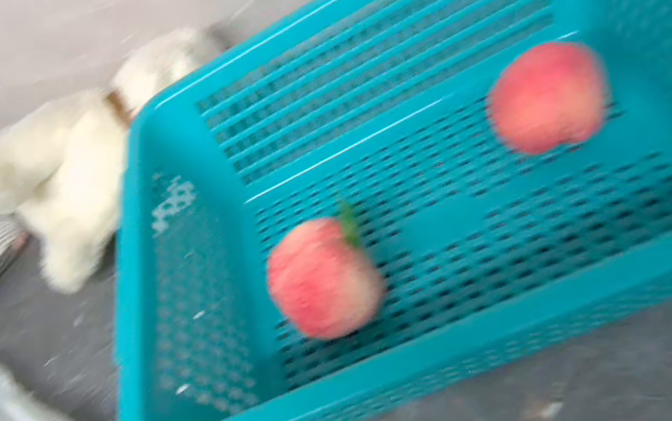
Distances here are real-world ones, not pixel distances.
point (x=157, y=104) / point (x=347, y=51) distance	14.1 centimeters
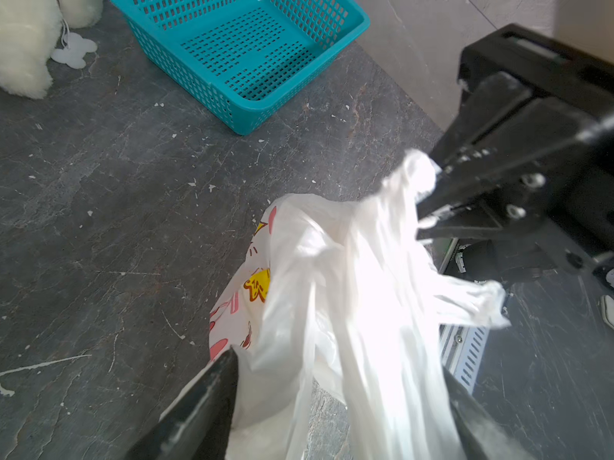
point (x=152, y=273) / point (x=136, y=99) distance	23.9 centimeters
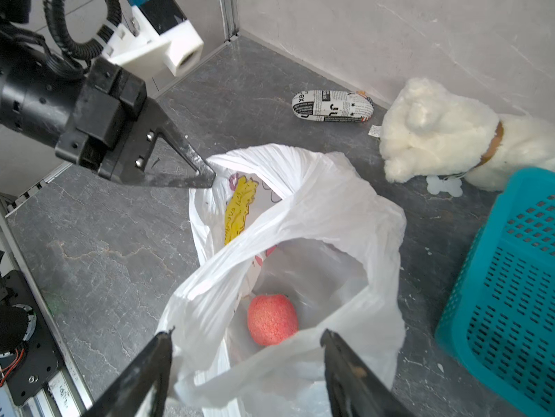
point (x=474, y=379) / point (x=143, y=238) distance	52.2 centimeters
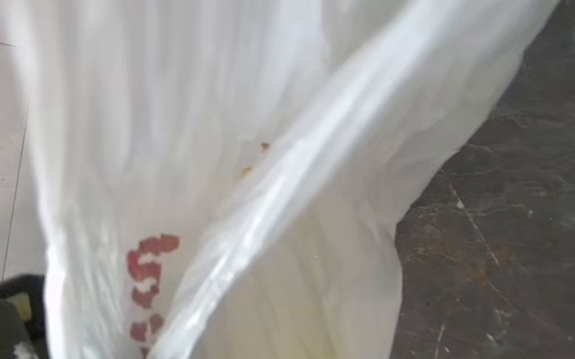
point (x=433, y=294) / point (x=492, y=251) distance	4.4 centimeters
